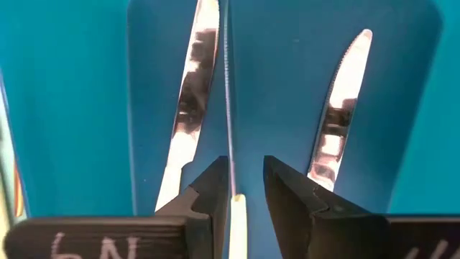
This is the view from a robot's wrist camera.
Input: Distance between end-effector fingertips and the silver knife at pixel <346, 86>?
Output: approx 7.1 centimetres
